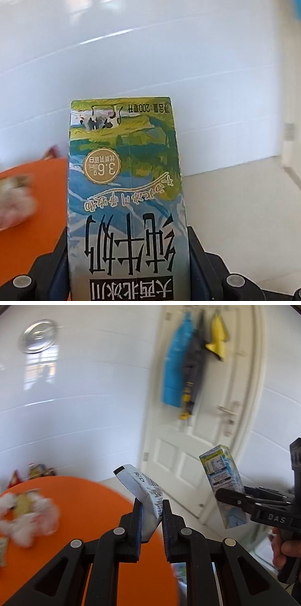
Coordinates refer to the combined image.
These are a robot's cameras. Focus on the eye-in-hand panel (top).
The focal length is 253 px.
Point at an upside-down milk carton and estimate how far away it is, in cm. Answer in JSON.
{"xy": [127, 226], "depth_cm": 9.5}
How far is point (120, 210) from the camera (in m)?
0.097
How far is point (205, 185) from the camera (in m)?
1.409
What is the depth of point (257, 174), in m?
1.371
